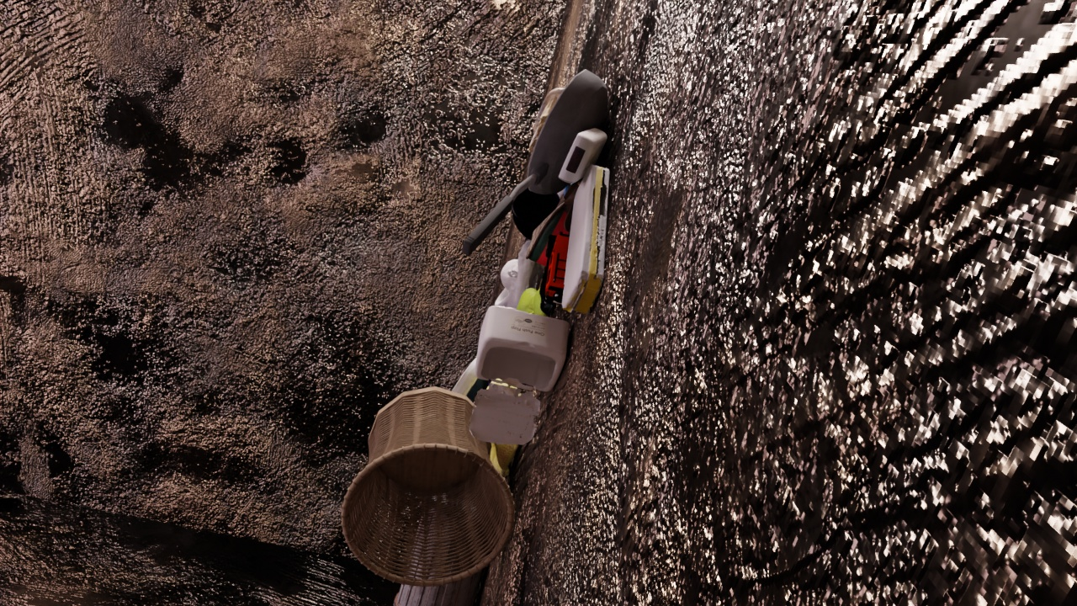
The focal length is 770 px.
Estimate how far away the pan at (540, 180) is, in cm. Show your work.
Opposite edges: (573, 78), (473, 250)
Real size ≈ 25.7 cm
Apparent size = √((573 - 473)² + (250 - 78)²) = 199 px
Distance from the camera = focal length × real size / apparent size = 770 × 25.7 / 199 = 99.4 cm
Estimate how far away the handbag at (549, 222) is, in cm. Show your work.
Opposite edges: (578, 181), (528, 259)
Real size ≈ 12.9 cm
Apparent size = √((578 - 528)² + (259 - 181)²) = 93 px
Distance from the camera = focal length × real size / apparent size = 770 × 12.9 / 93 = 106.8 cm
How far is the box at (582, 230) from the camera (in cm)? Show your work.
Opposite edges: (596, 165), (580, 312)
Real size ≈ 17.1 cm
Apparent size = √((596 - 580)² + (312 - 165)²) = 148 px
Distance from the camera = focal length × real size / apparent size = 770 × 17.1 / 148 = 89.0 cm
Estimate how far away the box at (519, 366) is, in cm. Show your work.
Opposite edges: (527, 312), (506, 444)
Real size ≈ 17.0 cm
Apparent size = √((527 - 506)² + (444 - 312)²) = 134 px
Distance from the camera = focal length × real size / apparent size = 770 × 17.0 / 134 = 97.7 cm
